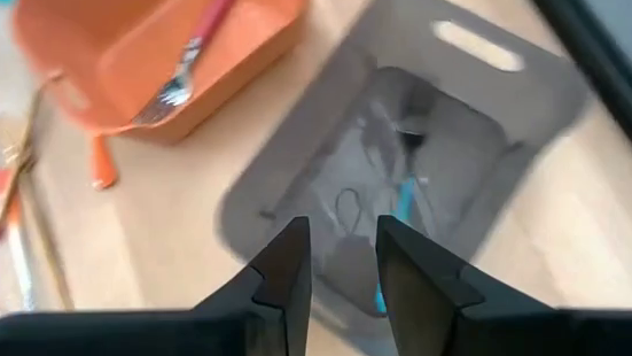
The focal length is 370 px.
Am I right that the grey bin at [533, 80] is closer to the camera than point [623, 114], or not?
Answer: yes
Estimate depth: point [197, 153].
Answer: 30.7 centimetres
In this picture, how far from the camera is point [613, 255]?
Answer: 27.1 centimetres
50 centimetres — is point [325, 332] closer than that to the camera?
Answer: yes
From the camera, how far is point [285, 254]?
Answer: 7.9 centimetres
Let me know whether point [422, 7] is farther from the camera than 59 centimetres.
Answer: no
